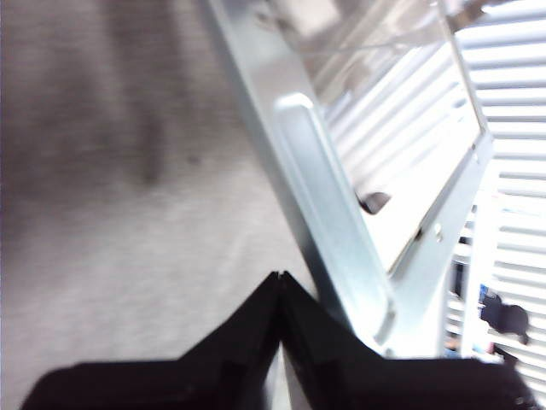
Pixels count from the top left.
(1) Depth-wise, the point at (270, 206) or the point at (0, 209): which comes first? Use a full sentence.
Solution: For the point at (270, 206) versus the point at (0, 209), closer to the camera is the point at (0, 209).
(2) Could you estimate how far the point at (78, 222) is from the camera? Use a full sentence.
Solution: The point at (78, 222) has a depth from the camera of 13.8 cm.
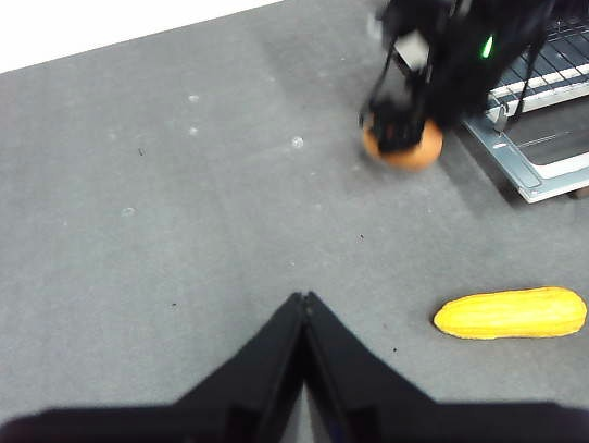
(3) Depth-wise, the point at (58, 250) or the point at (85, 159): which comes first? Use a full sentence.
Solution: For the point at (58, 250) versus the point at (85, 159), closer to the camera is the point at (58, 250).
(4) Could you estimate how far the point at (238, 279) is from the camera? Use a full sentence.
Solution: The point at (238, 279) has a depth from the camera of 53.9 cm.
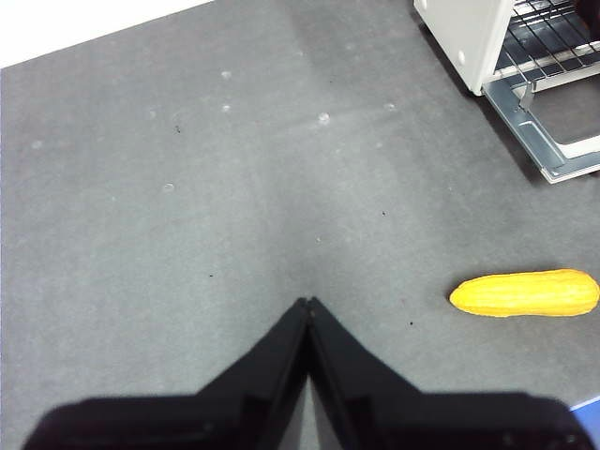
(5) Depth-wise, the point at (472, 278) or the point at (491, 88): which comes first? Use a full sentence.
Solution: For the point at (472, 278) versus the point at (491, 88), closer to the camera is the point at (472, 278).
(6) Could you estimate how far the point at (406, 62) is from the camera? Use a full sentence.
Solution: The point at (406, 62) has a depth from the camera of 62.5 cm.
